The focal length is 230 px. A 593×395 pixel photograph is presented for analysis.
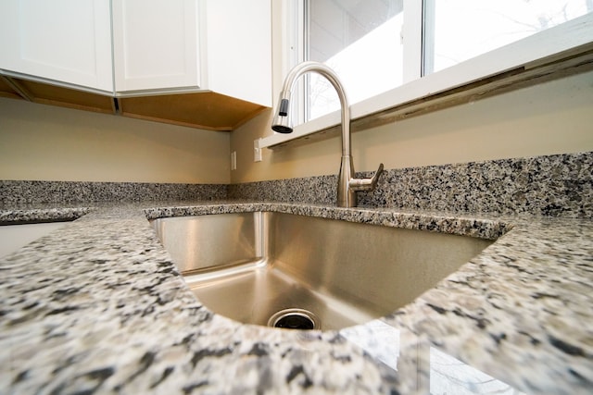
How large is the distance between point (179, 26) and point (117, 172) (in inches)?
33.4

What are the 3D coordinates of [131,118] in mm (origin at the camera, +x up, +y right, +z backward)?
(464, -975, -1364)

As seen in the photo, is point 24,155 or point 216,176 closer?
point 24,155

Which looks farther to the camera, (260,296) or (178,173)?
(178,173)

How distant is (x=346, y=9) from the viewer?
93cm

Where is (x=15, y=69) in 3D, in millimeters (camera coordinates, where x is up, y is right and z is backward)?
(474, -1042, -857)

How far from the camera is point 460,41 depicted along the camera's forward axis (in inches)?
24.9

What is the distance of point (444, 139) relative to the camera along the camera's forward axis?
0.58 metres

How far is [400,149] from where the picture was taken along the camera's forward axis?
0.66 meters

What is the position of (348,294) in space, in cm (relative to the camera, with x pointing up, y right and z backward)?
(-24, 13, -57)

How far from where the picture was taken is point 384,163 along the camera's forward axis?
699 mm

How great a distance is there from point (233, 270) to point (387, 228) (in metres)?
0.52

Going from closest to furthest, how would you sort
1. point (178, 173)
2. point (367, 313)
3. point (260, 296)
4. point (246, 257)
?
point (367, 313)
point (260, 296)
point (246, 257)
point (178, 173)

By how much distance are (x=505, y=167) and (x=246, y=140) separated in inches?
50.4

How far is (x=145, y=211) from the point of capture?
0.66 meters

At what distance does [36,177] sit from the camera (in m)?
1.13

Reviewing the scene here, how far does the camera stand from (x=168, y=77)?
1020 mm

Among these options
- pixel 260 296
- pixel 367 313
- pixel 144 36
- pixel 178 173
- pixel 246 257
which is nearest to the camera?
pixel 367 313

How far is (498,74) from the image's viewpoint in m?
0.47

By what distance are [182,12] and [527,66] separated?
48.1 inches

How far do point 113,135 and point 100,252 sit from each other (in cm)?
143

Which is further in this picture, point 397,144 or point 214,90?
point 214,90

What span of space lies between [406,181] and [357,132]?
0.84 ft
